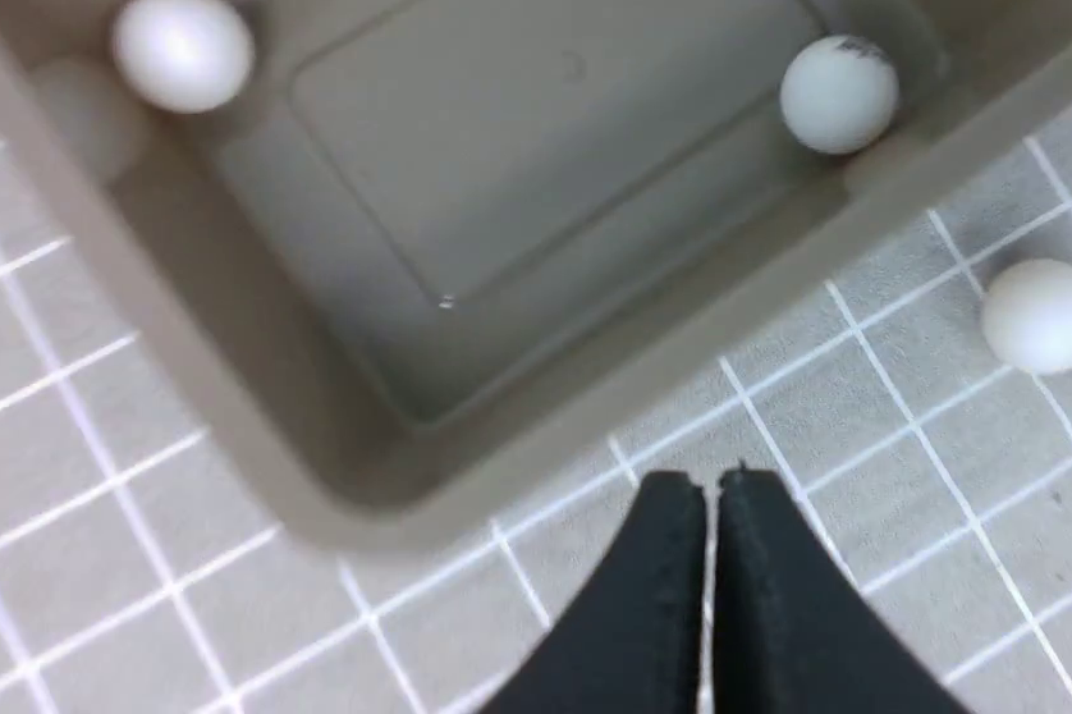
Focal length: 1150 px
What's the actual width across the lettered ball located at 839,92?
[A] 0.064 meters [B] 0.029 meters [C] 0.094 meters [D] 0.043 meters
D
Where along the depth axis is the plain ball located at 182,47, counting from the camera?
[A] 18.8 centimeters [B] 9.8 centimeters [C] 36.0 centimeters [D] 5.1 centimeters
C
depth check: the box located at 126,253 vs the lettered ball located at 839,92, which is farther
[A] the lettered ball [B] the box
A
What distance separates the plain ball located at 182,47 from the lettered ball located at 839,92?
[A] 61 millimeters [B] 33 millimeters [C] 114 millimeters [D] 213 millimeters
D
